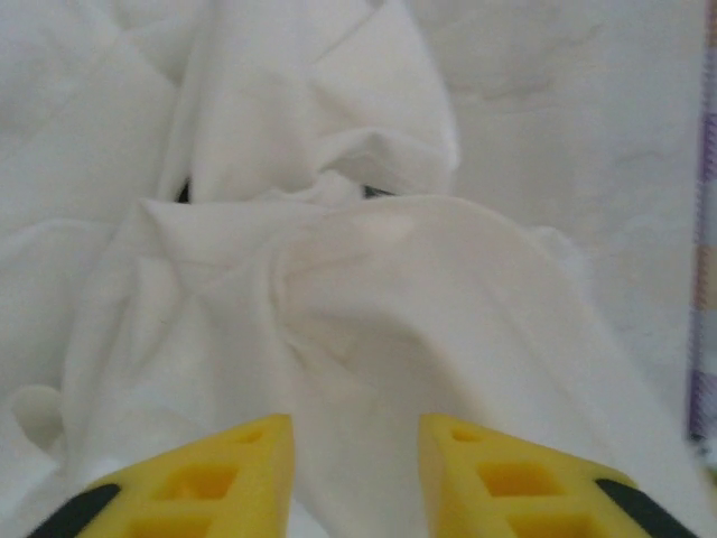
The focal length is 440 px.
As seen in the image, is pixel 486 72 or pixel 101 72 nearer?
pixel 101 72

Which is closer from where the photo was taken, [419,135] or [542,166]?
[419,135]

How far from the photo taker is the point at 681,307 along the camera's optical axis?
527 millimetres

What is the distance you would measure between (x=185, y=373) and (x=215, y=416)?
0.057 ft

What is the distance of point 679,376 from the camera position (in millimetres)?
534

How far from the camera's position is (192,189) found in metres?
0.172

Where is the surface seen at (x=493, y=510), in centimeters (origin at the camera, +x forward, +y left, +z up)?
(5.7, -1.9, -3.1)

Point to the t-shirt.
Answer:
(370, 281)

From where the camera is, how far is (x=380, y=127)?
0.205 metres

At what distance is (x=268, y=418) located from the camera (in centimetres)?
8.7

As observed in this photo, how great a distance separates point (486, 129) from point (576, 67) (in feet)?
0.444

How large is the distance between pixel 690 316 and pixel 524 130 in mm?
391

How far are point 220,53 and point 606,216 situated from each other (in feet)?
1.271

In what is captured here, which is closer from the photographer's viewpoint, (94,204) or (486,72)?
(94,204)

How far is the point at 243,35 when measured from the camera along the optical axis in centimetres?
15.9

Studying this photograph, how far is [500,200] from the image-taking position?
0.328 metres

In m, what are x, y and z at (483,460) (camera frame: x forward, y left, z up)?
(0.071, -0.021, -0.031)

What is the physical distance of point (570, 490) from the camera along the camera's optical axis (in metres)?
0.061
